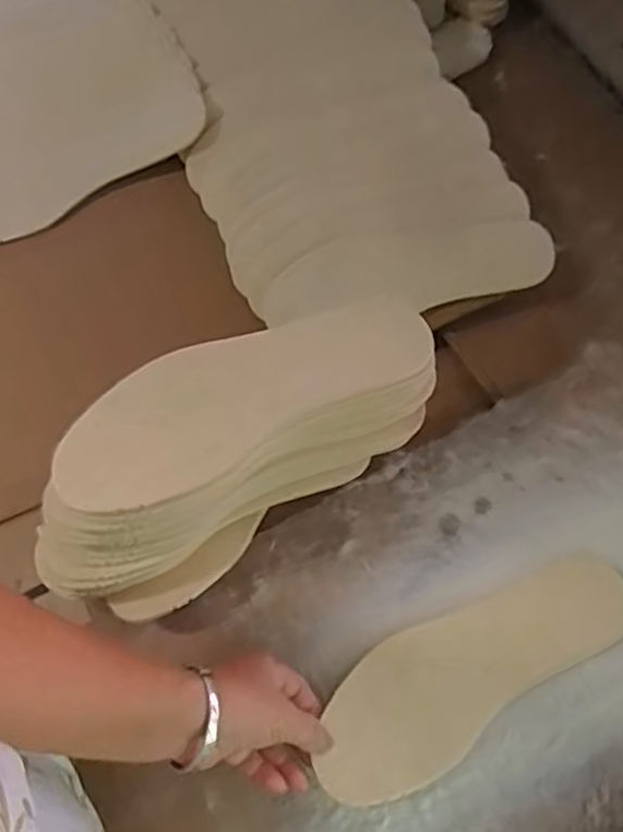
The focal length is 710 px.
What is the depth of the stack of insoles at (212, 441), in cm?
53.0
